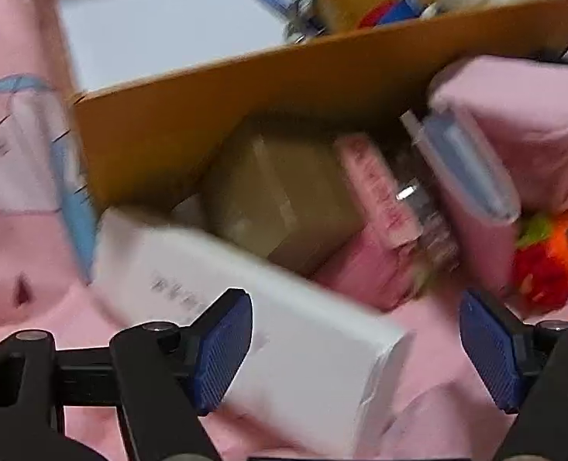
dist the surface at (224,124) to the surface at (521,98) in centimetres?
Just about 13.8 cm.

Need to know if the surface at (258,152) is further from the camera than the long white box near (271,328).
Yes.

I want to know how far the surface at (297,59) is from the camera. (Unit: centimetres)
About 23.4 cm from the camera.

